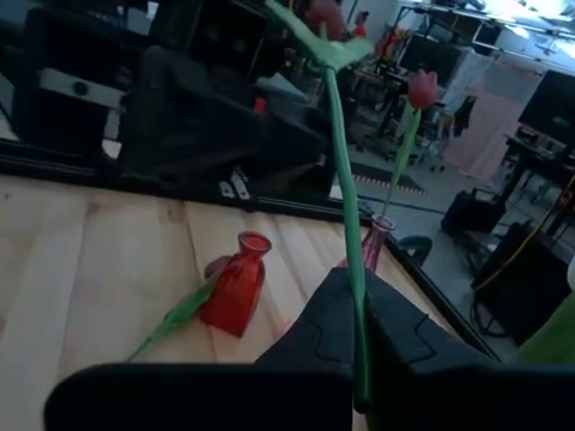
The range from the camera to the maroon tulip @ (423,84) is 48.4 centimeters.
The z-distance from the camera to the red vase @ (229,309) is 42.3 centimeters.
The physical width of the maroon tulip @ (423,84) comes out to 3.9 centimeters.
